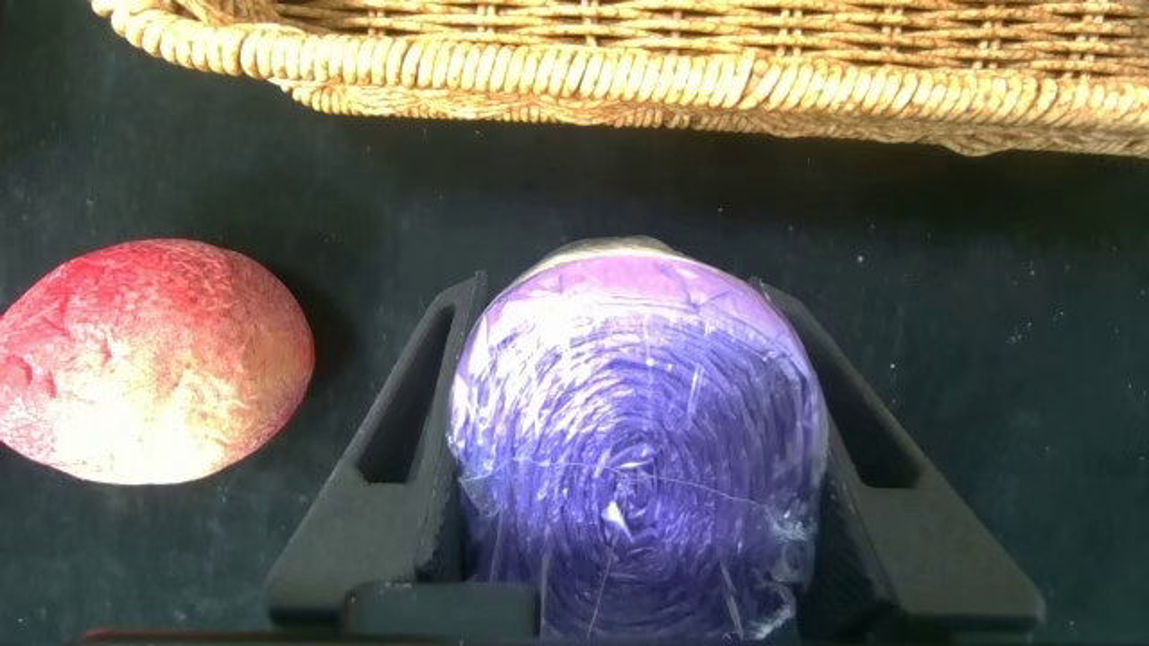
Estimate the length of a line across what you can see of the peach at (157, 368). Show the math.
True size ≈ 6.4 cm
Endpoints: (157, 241), (157, 483)
Apparent size = 483 − 241 = 242 px
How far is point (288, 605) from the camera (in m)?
0.063
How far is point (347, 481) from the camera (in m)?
0.077
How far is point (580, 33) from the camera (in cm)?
16.5
